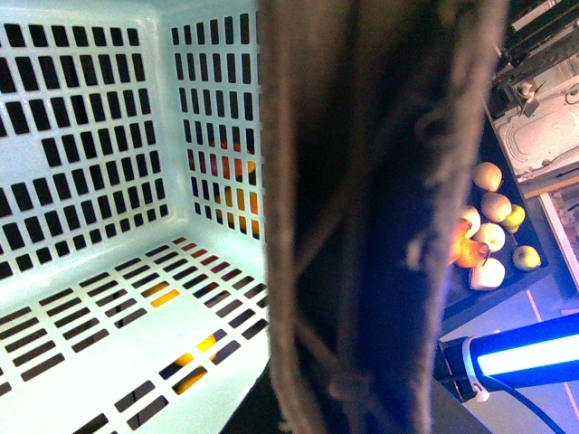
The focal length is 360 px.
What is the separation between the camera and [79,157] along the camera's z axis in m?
0.27

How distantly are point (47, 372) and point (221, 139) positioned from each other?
0.20 meters

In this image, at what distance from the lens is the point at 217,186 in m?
0.32

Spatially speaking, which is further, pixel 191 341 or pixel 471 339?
pixel 471 339

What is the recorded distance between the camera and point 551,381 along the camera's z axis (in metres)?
0.31

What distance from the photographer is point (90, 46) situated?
25.5cm

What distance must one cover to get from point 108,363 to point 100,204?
0.13 m

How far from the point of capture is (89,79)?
260 mm

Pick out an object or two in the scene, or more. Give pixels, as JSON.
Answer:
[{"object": "dark band", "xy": [362, 227]}]

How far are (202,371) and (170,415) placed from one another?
32 millimetres

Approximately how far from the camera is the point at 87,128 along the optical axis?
0.886ft

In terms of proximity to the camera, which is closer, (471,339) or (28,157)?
(28,157)

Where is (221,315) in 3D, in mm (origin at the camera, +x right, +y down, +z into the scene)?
(-50, 68, 264)

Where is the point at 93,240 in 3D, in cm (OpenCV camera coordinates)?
(-16.5, 1.5, 30.3)

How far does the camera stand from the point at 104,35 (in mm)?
258

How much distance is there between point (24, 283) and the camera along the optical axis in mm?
272

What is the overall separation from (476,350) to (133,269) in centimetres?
33.5
